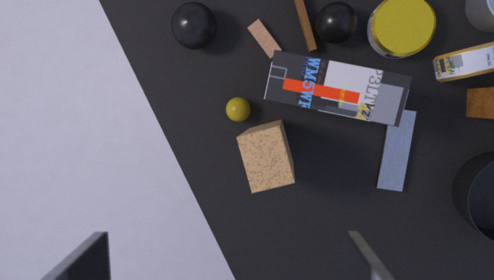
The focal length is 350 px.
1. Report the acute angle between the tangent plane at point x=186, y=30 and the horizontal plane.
22 degrees
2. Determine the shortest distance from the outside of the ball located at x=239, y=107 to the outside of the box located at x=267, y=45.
0.07 meters
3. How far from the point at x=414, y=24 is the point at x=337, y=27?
0.11 meters
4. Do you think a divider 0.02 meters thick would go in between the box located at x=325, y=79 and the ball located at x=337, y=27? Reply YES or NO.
YES
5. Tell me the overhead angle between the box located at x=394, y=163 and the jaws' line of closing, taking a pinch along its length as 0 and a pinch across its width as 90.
83 degrees
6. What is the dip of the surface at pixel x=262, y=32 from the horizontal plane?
0 degrees
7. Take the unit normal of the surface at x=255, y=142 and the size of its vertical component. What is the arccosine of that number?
0 degrees
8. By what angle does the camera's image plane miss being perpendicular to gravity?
9 degrees
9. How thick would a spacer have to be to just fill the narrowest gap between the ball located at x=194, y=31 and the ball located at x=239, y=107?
0.08 meters
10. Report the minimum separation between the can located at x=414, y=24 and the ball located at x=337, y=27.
0.02 meters
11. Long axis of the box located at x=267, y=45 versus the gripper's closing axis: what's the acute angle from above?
53 degrees
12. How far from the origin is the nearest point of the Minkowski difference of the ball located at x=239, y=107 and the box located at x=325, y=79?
0.03 meters
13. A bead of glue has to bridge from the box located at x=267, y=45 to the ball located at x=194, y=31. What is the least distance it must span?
0.05 meters
